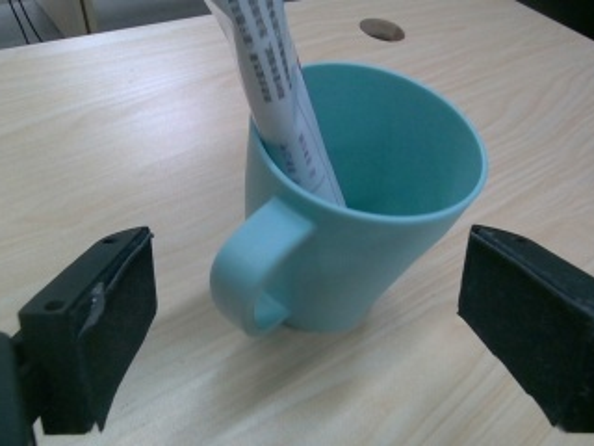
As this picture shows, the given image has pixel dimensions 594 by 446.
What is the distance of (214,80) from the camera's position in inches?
12.65

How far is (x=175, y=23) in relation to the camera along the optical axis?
0.36 m

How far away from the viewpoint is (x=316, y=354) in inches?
7.75

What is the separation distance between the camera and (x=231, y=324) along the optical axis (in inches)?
7.77

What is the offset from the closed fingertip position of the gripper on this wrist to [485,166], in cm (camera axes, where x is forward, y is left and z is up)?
(2.6, -6.2, 2.7)

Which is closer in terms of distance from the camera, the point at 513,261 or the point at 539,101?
the point at 513,261

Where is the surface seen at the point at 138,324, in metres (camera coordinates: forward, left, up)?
(0.084, 0.034, -0.022)

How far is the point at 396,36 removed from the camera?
43.0 centimetres

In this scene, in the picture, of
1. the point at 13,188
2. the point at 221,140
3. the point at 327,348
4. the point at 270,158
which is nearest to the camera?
the point at 270,158

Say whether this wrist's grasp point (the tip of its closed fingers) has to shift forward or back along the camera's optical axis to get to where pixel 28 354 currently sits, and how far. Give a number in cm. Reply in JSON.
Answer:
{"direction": "back", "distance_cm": 5.3}

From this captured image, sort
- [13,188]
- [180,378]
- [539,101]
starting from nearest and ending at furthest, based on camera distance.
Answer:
[180,378]
[13,188]
[539,101]

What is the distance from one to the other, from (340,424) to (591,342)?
0.14 m

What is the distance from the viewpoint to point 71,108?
0.27 m

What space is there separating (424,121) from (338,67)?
42 mm

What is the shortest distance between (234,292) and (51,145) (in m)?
0.20

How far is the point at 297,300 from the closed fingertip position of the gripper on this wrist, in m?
0.06

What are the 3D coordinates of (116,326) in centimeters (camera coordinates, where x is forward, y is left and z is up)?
(7.4, 3.4, -2.0)

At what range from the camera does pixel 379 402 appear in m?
0.19

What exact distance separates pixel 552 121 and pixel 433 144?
0.889ft

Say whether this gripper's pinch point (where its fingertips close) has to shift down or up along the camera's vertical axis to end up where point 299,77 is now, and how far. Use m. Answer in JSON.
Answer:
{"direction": "up", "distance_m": 0.052}

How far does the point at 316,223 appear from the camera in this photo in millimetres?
126

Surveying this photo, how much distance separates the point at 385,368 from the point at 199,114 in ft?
0.70

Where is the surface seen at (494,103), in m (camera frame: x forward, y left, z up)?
(0.376, -0.178, 0.108)

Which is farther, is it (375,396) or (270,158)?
(375,396)

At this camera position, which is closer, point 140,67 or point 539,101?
point 140,67

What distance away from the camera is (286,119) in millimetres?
120
